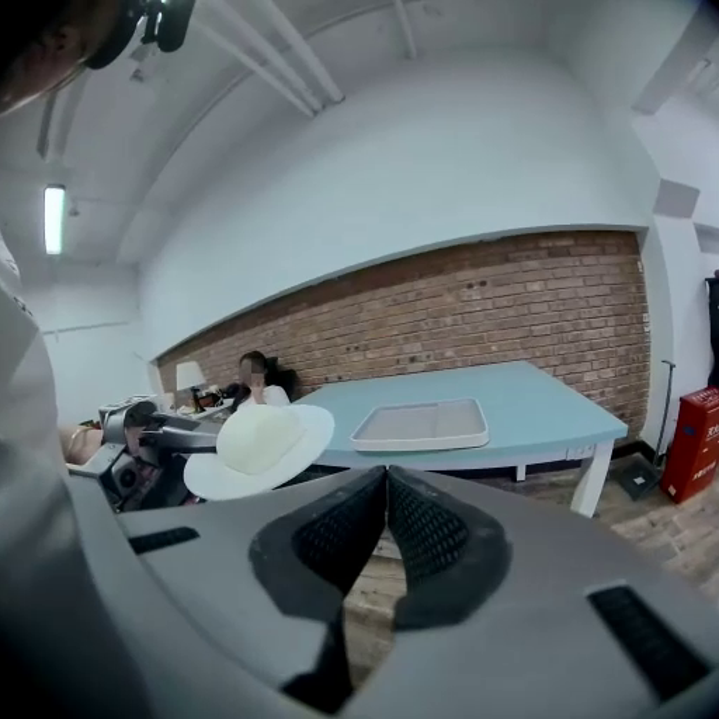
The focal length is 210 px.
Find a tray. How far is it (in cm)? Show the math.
Location: (451, 423)
Edge pixels: (355, 433), (485, 421)
Size in the image = √((485 - 355)² + (433 - 421)²) = 131 px
Actual size ≈ 33.0 cm
Depth = focal length · actual size / size in the image = 210 · 33.0 / 131 = 52.9 cm
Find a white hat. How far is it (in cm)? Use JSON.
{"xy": [211, 478], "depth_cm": 13.8}
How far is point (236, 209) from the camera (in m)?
1.318
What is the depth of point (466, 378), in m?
0.941
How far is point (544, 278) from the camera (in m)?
0.971
